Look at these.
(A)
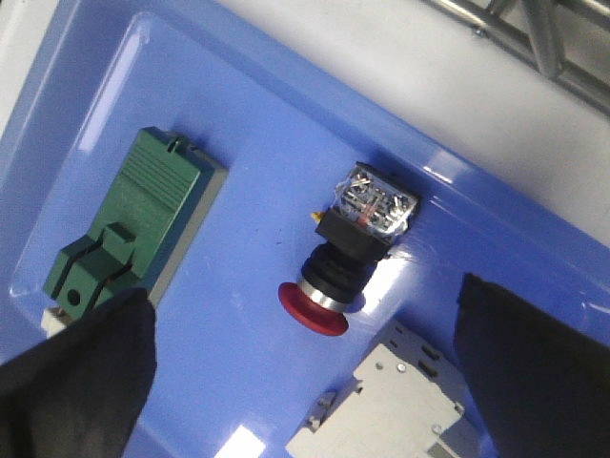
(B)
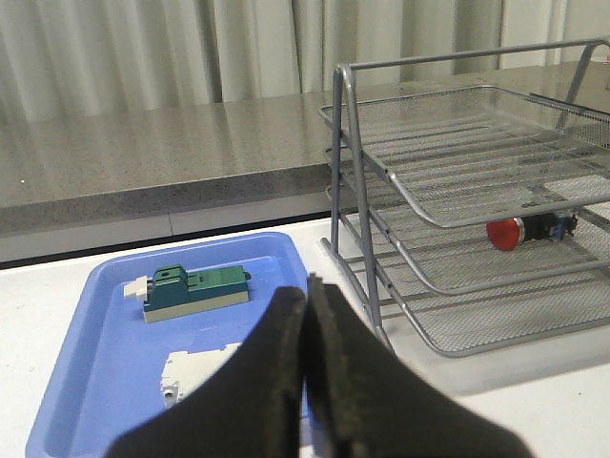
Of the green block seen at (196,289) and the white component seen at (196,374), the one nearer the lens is the white component.
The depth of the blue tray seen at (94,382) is 44.8 cm.
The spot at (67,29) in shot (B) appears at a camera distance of 104.8 cm.
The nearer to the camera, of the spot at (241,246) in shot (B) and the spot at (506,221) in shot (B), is the spot at (506,221) in shot (B).
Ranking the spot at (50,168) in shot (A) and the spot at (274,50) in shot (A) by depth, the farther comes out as the spot at (50,168) in shot (A).
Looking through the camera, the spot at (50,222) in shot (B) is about 65.7 cm away.
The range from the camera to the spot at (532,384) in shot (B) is 42.0 cm.
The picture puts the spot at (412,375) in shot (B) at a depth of 7.6 cm.
